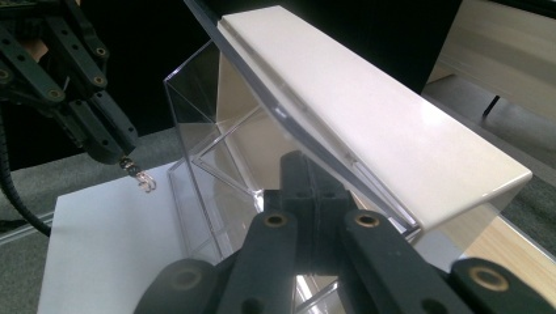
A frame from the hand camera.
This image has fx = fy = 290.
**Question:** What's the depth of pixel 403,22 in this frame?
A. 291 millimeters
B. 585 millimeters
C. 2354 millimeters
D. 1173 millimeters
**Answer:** D.

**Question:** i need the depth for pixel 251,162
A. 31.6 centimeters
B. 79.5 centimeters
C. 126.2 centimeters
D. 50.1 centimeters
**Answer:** A.

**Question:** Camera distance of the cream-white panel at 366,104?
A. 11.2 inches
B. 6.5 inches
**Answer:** B.

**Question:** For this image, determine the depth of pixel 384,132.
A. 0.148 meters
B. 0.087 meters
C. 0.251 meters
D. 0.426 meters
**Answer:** A.

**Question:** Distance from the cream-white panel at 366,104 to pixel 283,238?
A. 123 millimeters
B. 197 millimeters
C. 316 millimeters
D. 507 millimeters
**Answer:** A.

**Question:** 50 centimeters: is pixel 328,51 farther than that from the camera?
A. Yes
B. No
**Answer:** B.

